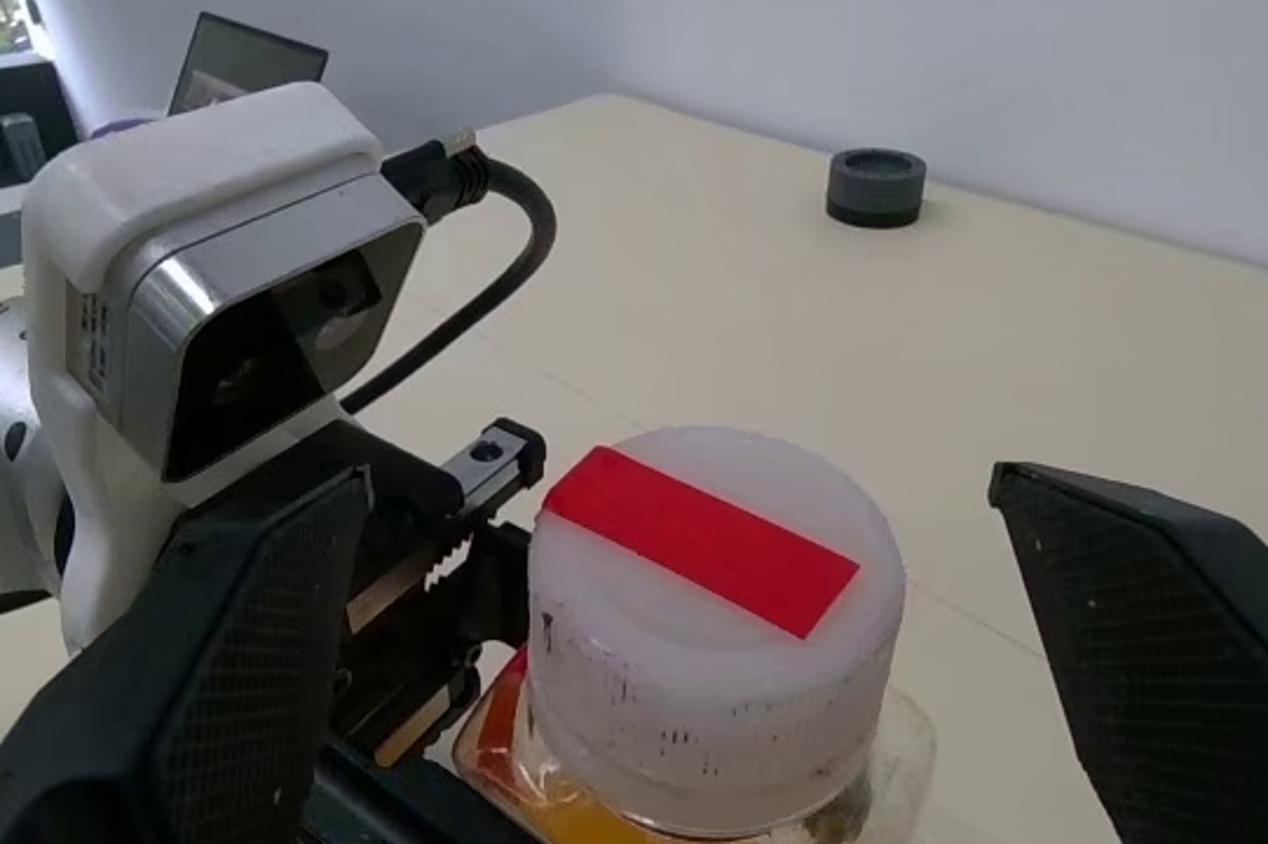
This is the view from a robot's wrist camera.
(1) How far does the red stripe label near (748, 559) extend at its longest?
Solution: Approximately 1.3 in
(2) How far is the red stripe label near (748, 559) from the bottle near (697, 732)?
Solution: Approximately 0.7 in
